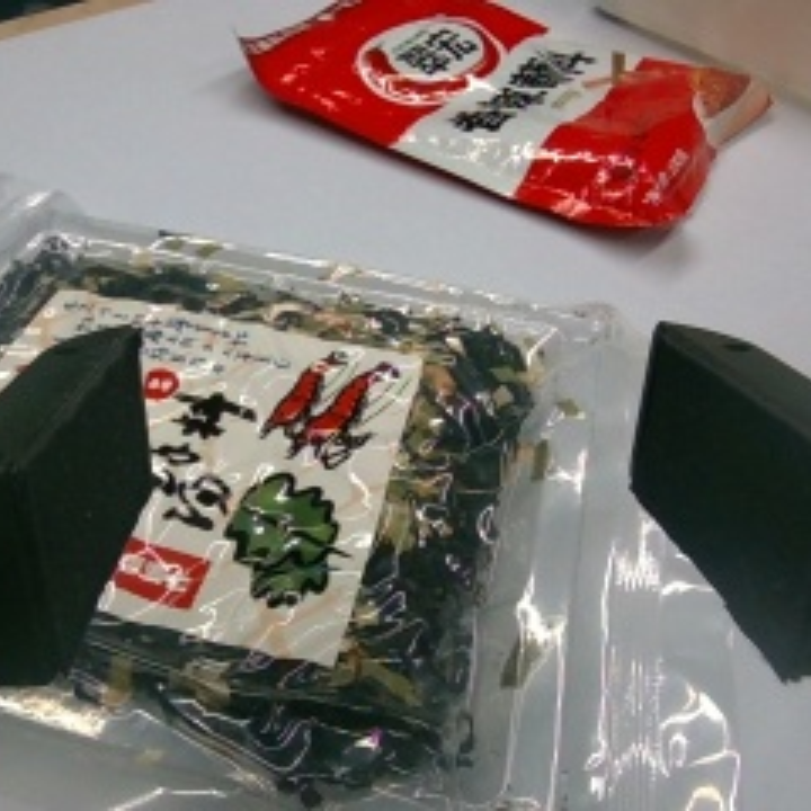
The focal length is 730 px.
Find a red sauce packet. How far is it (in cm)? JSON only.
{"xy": [511, 92], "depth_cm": 33.6}
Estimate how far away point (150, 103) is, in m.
0.343
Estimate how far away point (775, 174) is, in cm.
31.1
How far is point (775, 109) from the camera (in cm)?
34.7
